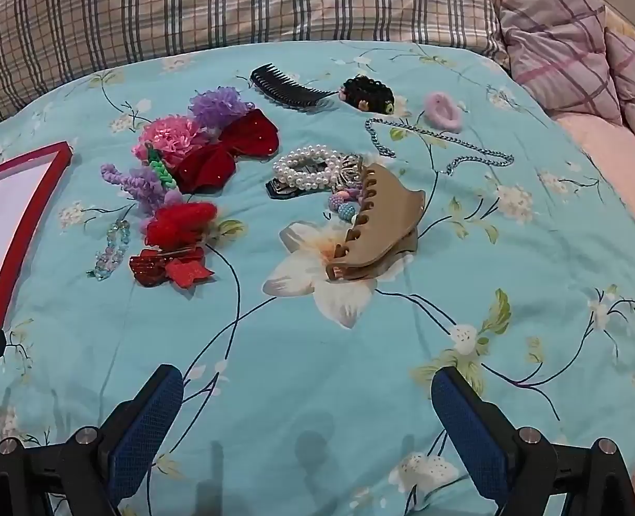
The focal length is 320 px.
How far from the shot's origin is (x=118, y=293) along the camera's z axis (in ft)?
0.766

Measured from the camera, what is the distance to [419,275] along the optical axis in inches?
8.53

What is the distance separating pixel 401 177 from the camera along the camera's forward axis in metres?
0.291

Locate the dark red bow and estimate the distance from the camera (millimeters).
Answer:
(231, 152), 321 millimeters

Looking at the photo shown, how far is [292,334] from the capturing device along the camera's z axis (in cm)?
19.1

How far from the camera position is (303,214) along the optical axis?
0.267m

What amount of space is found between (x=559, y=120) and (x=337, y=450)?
750 millimetres

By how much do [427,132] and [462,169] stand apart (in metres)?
0.070

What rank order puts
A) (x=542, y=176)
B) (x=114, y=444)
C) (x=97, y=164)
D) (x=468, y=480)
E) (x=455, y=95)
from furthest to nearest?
(x=455, y=95)
(x=97, y=164)
(x=542, y=176)
(x=468, y=480)
(x=114, y=444)

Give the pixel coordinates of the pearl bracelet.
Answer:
[311, 168]

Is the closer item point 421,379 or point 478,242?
point 421,379

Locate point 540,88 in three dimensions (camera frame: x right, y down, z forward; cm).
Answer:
(45.8, -35.4, 47.0)

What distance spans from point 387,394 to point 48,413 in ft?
0.863

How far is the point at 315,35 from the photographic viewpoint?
0.503 meters

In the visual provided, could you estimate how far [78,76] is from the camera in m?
0.427

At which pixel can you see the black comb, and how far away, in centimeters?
(285, 84), 38.9 centimeters

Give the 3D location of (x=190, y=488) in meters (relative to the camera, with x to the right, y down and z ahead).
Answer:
(-0.071, 0.128, 0.135)

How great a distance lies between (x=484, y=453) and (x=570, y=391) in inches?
6.48

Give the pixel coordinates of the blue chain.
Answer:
[476,148]

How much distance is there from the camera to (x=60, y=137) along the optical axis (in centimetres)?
37.6
